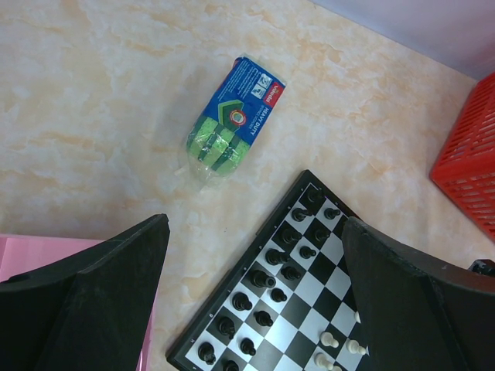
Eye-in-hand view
Input: How far do I shift left or right to line up with the board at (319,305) in centimetres? Reply in plain English.
Output: Close to 8.3 centimetres right.
Input: left/right distance from the fingertips to the pink tray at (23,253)
Give it in centimetres. Reply in plain English.
Output: 22.6 centimetres left, approximately.
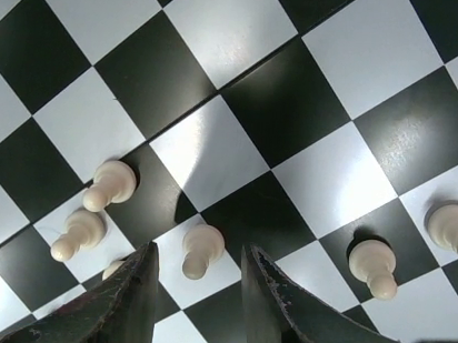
Input: How far do I shift left or right to line up with the pale pawn at (372,261) in centimetres? Reply in plain English.
Output: Close to 5.9 centimetres right.
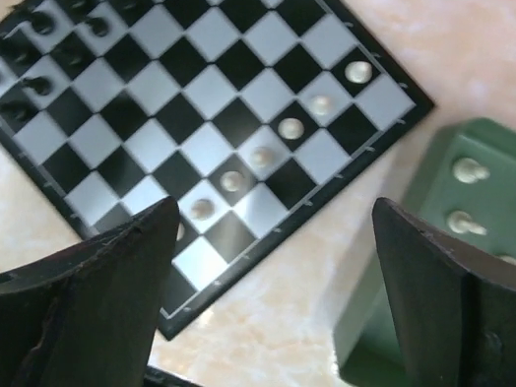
Input: How far do I shift left or right to line up with the board at (183,62) in centimetres? Reply in plain English.
Output: Close to 7.5 centimetres left.
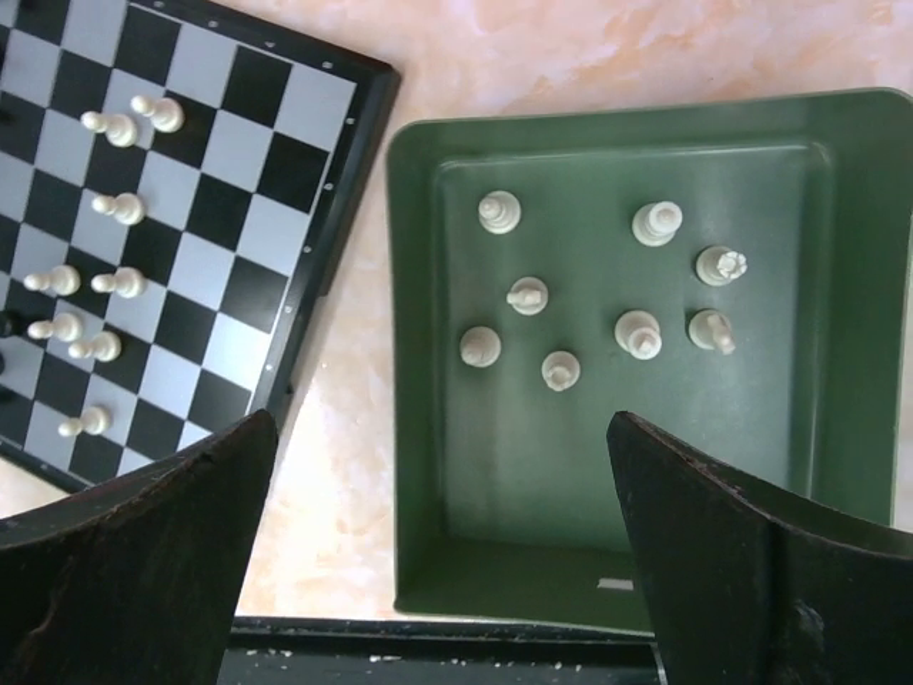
Input: How far do I shift left or right to line up with the green tray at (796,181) in centimetres? Reply in plain English.
Output: Close to 14.9 centimetres right.
